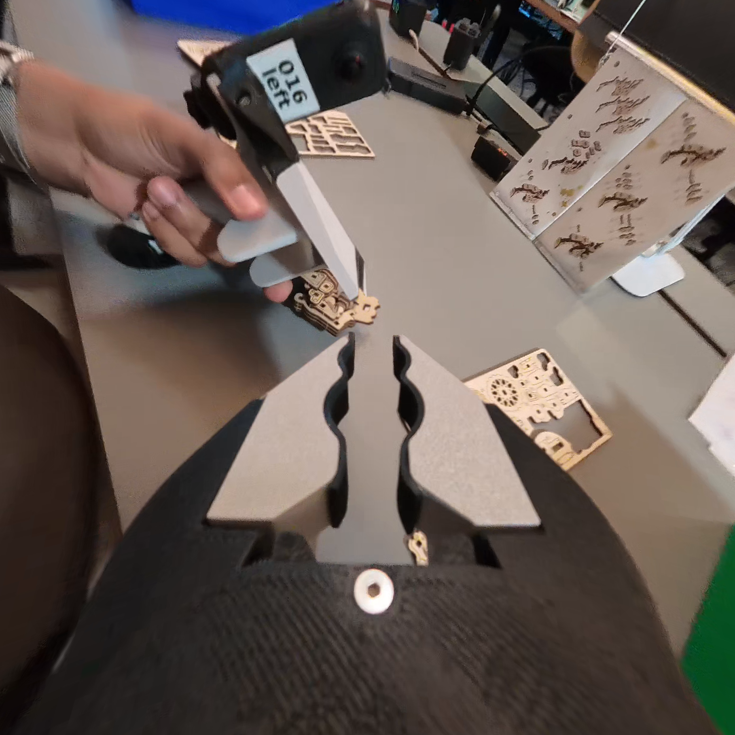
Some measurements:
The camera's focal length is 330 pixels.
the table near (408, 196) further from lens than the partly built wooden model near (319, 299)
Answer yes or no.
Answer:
yes
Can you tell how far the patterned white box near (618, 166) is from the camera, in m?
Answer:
Depth: 0.325 m.
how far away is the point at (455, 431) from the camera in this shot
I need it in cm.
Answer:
Depth: 8.3 cm.
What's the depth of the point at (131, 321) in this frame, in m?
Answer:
About 0.209 m from the camera.
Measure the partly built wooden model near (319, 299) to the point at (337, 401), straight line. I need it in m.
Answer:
Straight line: 0.139 m.
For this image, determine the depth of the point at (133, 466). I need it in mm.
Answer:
About 171 mm.
